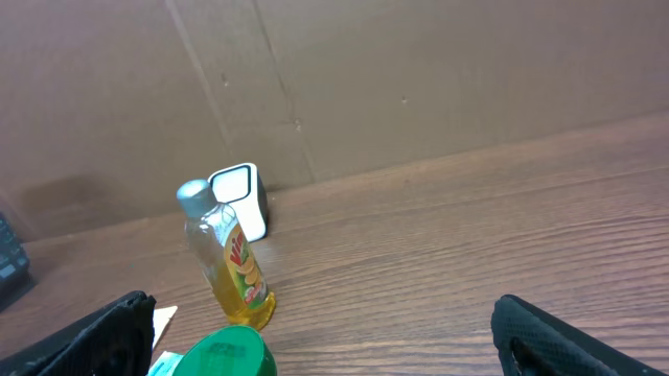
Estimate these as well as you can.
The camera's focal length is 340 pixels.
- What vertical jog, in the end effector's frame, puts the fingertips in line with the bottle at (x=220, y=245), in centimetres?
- Move the gripper 11.0 centimetres down.
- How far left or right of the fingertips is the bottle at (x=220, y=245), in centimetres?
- Looks like 10.5 centimetres left.
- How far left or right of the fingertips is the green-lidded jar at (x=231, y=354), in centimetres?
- Looks like 6.8 centimetres left.
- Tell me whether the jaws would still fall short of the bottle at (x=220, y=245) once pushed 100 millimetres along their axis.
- Yes.
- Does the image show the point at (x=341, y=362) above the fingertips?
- No.
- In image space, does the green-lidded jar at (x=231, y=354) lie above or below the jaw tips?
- In the picture, the green-lidded jar at (x=231, y=354) is below the jaw tips.
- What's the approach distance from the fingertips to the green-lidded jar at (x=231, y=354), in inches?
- It's 3.4 inches.
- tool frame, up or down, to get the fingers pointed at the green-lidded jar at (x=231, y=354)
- The gripper should go down.
